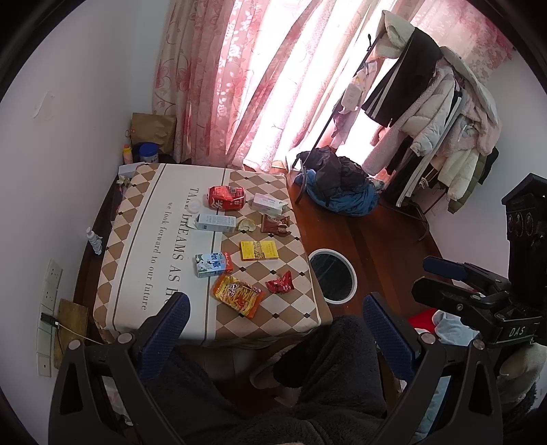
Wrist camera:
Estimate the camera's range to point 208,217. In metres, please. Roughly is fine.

0.55

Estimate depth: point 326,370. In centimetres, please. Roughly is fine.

40

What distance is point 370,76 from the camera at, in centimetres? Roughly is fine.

87

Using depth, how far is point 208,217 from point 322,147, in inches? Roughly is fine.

47

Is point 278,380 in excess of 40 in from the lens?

no

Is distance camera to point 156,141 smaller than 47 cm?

no

